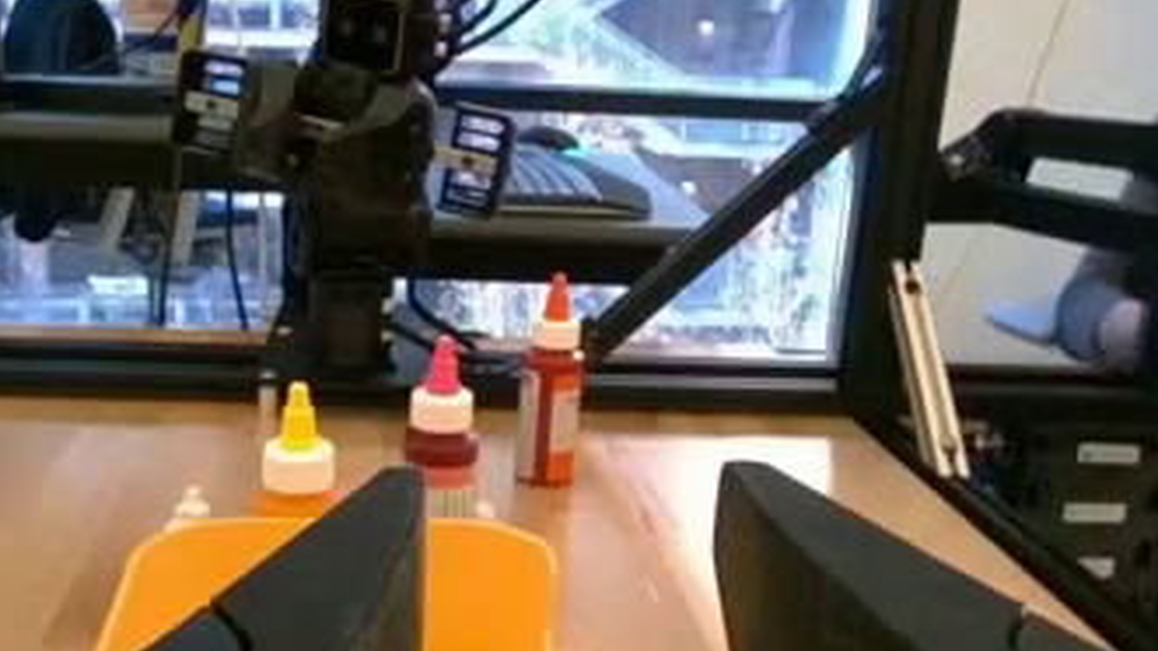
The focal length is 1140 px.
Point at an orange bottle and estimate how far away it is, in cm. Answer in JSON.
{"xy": [554, 341], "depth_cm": 62.3}
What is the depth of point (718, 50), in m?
3.298
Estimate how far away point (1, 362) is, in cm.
76.6
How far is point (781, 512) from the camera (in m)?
0.093
